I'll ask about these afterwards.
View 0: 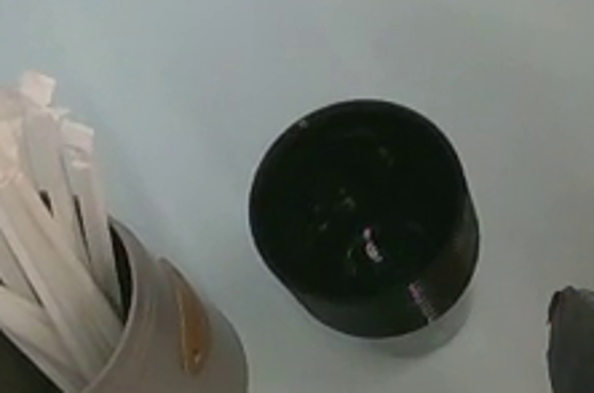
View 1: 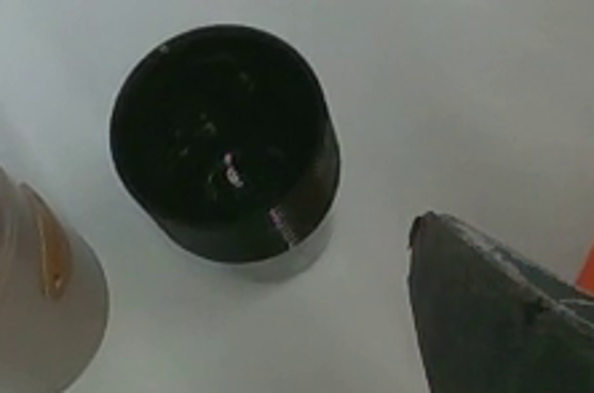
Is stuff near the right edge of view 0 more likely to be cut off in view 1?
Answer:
no
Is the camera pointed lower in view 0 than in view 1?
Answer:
no
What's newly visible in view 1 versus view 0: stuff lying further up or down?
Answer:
down
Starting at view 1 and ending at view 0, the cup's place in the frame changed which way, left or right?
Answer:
right
